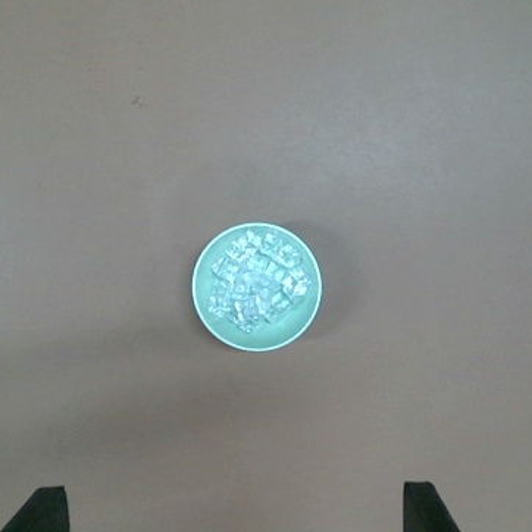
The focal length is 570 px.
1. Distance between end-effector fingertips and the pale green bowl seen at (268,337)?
about 17.6 inches
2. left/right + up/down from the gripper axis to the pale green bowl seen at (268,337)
0.4 inches to the right, 1.8 inches down
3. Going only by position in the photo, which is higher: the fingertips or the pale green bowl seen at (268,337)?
the pale green bowl seen at (268,337)
